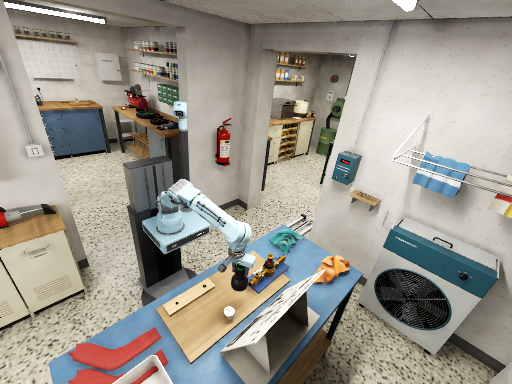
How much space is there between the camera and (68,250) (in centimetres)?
170.7

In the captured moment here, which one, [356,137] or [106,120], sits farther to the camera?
[106,120]

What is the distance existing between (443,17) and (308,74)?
438.8 cm

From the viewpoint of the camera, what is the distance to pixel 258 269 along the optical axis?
49.07 inches

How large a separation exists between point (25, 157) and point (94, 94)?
12.204 ft

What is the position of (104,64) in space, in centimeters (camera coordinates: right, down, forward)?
(-279.2, -235.0, 435.6)

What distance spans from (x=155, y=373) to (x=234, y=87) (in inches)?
98.32

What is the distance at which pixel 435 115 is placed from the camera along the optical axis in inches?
62.14

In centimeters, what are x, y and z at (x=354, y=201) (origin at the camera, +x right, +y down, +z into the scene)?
(87.5, 8.4, 210.0)

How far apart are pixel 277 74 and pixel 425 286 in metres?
4.112

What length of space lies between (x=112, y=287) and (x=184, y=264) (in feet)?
2.030

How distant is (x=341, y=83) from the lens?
213.14 inches

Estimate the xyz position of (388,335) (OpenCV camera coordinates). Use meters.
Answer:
(1.067, 1.156, 1.904)

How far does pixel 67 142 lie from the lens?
160.33 inches

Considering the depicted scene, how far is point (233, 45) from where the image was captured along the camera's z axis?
2.366 m

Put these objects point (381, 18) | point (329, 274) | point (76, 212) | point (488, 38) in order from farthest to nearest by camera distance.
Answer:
point (76, 212), point (381, 18), point (488, 38), point (329, 274)

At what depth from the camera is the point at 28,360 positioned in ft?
4.975

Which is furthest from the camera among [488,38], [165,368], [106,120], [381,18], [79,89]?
[106,120]

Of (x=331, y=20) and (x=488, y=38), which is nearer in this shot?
(x=488, y=38)

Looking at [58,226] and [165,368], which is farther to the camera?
[58,226]

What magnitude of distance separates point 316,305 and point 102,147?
4.845 metres

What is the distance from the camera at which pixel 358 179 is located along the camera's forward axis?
207.0 cm

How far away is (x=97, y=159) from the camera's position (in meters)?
4.300
